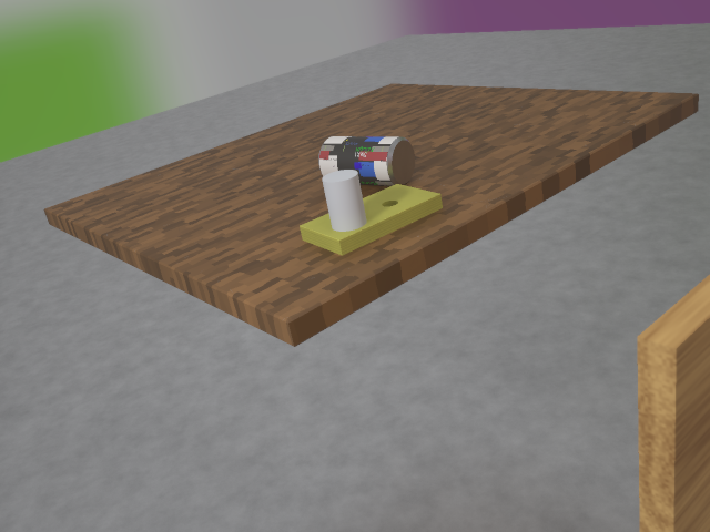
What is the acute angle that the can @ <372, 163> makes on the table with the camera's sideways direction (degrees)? 35
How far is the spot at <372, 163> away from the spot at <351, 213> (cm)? 16.8
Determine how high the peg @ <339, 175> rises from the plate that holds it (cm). 5.9
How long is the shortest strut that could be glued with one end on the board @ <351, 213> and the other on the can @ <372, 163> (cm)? 1.9
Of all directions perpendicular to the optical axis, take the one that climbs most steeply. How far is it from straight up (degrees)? 24
